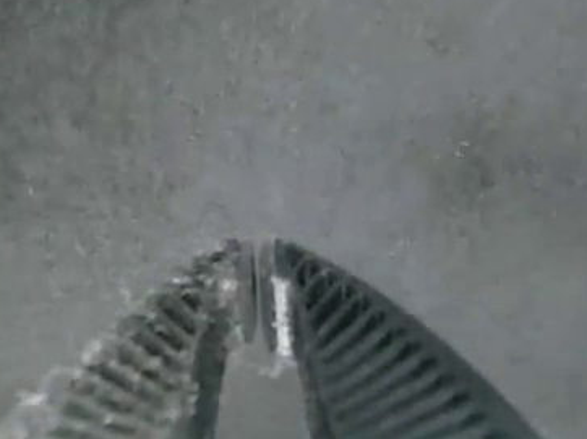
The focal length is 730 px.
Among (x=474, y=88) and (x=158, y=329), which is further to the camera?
(x=474, y=88)

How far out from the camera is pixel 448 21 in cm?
16.6

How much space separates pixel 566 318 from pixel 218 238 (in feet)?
0.322

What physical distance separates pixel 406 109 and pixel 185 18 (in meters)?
0.056

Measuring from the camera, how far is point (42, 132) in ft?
0.568

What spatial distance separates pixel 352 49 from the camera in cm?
16.8

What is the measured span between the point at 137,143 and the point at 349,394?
0.099 meters

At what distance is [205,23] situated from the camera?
0.164m

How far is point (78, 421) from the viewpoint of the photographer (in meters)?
0.092

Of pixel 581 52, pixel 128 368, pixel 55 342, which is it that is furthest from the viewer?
pixel 55 342

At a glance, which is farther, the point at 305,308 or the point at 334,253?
the point at 334,253

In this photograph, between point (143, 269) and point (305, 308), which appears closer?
point (305, 308)

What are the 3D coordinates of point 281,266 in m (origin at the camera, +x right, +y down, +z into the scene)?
(-0.002, 0.008, 0.124)

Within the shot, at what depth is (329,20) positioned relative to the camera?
0.540ft

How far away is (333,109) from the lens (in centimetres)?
17.4

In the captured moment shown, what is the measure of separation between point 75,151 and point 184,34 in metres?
0.039

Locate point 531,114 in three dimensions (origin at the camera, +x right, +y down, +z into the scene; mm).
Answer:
(58, -26, 177)

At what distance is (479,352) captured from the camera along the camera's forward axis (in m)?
0.207

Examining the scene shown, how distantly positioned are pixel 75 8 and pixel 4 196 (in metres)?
0.050

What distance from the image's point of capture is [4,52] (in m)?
0.164

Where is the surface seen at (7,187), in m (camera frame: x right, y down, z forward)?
(-0.069, -0.008, 0.179)

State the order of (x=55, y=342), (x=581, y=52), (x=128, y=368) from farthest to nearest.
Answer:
(x=55, y=342) > (x=581, y=52) > (x=128, y=368)

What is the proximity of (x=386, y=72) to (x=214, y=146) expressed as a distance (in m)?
0.045
